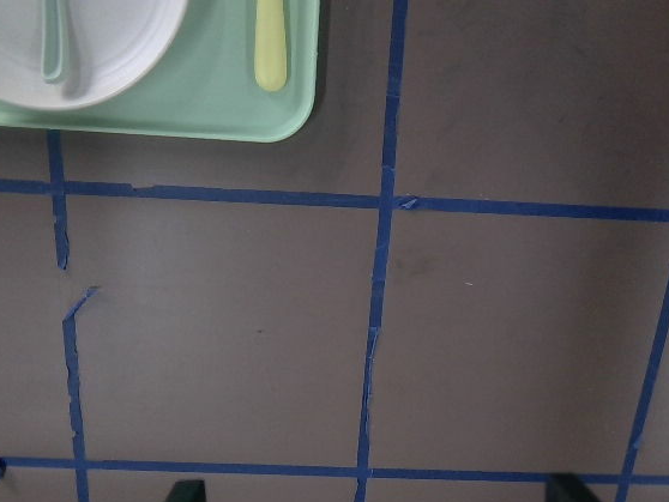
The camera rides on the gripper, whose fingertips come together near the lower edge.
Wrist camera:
Operator: Is the plate at (125, 42) to your left, gripper-wise? Return a boolean.
Robot: True
Operator: Along the gripper frame's vertical axis, how far is the tray at (185, 114) from where the gripper points (millimeters)? Tell me briefly.
Robot: Shift 157 millimetres up to line up.
Operator: As seen by the hand camera, should the hand move up or down to line up on the plate at (125, 42)? Tell me briefly.
Robot: I'd say up.
Operator: how much left or right till im lined up with the tray at (185, 114)
Report lengths in millimeters. Tell me briefly.
Robot: Approximately 118 millimetres left.
Operator: Estimate how much forward motion is left before the fingertips draw level with the plate at (125, 42). Report lengths in millimeters. Tell me briefly.
Robot: That'd be 241 millimetres.
Operator: How far is the tray at (185, 114) in front of your fingers, counting only the direction they point (millimeters)? Tell me briefly.
Robot: The tray at (185, 114) is 253 millimetres ahead.
